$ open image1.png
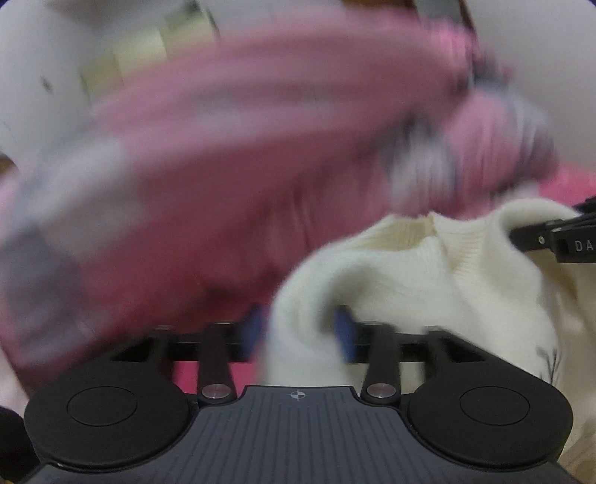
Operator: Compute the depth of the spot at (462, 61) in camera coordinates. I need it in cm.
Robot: 35.0 cm
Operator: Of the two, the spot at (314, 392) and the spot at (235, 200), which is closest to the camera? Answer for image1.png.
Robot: The spot at (314, 392)
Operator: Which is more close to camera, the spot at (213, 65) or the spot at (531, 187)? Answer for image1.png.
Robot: The spot at (213, 65)
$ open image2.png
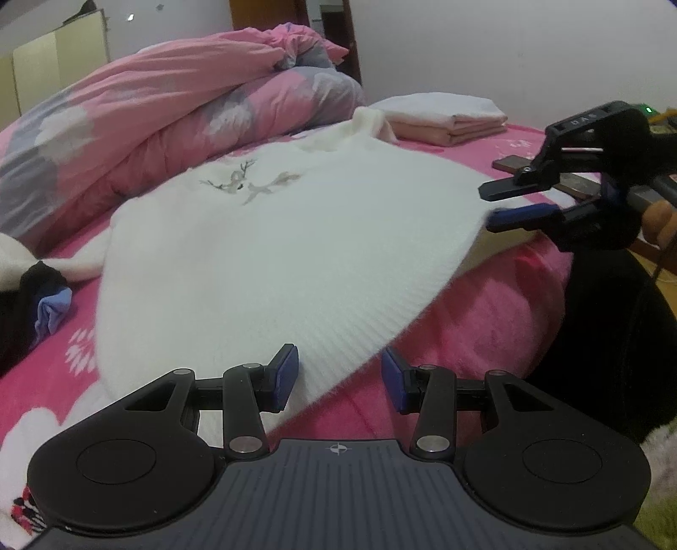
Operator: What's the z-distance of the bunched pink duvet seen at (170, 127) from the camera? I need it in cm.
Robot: 59.7 cm
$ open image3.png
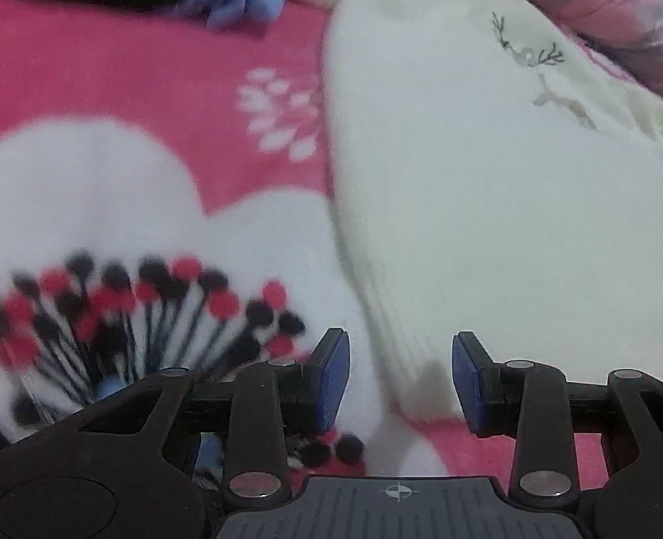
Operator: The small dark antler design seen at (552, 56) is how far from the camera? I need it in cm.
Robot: 48.8 cm
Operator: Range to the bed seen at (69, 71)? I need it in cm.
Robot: 19.9 cm
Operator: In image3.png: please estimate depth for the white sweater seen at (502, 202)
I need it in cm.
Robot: 26.9 cm
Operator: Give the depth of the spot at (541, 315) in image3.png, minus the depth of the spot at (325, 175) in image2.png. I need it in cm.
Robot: -16.2 cm
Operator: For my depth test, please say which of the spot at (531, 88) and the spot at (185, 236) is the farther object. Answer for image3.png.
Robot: The spot at (531, 88)
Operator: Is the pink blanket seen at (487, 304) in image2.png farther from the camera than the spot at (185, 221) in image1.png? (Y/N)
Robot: N
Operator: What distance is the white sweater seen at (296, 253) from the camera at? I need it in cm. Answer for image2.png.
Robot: 25.1 cm
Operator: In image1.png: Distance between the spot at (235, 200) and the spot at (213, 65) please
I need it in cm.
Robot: 14.3 cm
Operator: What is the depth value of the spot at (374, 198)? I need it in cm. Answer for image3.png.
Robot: 22.1 cm
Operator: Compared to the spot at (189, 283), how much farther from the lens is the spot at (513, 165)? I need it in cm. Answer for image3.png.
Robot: 13.5 cm
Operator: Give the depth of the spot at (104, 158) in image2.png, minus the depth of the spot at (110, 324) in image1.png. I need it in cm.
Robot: 20.9 cm
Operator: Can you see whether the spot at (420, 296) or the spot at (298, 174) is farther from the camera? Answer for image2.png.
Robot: The spot at (298, 174)
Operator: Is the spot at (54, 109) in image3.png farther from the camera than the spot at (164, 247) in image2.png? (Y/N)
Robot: N
